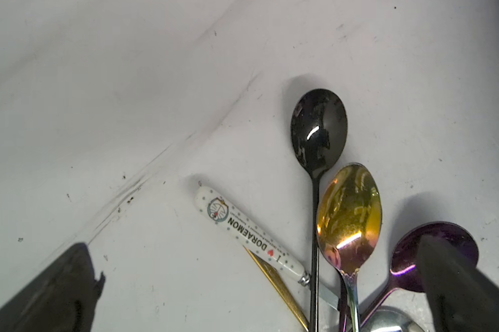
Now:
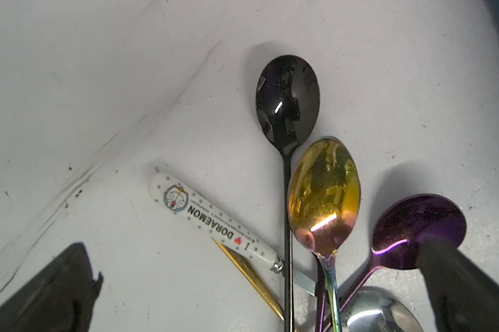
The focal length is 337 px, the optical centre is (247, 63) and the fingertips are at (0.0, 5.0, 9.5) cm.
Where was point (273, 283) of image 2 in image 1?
[299, 296]
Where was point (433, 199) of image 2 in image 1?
[448, 227]
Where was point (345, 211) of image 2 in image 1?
[368, 232]
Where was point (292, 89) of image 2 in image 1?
[324, 119]
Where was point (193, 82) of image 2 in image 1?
[234, 107]
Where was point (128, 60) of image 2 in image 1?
[179, 84]
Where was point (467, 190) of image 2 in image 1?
[479, 222]
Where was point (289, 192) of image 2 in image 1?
[318, 211]
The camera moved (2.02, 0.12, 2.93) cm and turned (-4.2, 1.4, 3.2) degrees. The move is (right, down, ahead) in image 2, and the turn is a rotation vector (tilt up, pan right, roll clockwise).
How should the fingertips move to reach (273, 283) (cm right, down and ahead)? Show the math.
In image 1: (299, 296)
Lens distortion: small
With the camera's turn undone = (299, 296) rotated by (4.2, -1.4, -3.2) degrees = (300, 258)
Shift in x = 300 - 273 = 27 px
Pixels from centre = 300 - 247 = 53 px
Depth = (focal length * move right - pixels from centre * move ahead) / shift = (337 * 2.02 - 53 * 2.93) / 27 = (680.74 - 155.29) / 27 = 525.45 / 27 = 19.5 cm
Right of the camera ≈ 1.5 cm
Down from the camera ≈ 12.0 cm
Offset = (right, down, depth) - fingertips = (1.5, 12.0, 19.5) - (0.0, 5.0, 9.5) = (1.5, 7.0, 10.0) cm
Between the fingers? no
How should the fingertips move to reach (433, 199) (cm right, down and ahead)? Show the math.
In image 1: (448, 227)
Lens distortion: small, but non-square pixels can throw off triangulation
Estimated depth ≈ 18.5 cm
Right of the camera ≈ 10.2 cm
Down from the camera ≈ 7.0 cm
Offset = (right, down, depth) - fingertips = (10.2, 7.0, 18.5) - (0.0, 5.0, 9.5) = (10.2, 2.0, 9.0) cm
Between the fingers? no
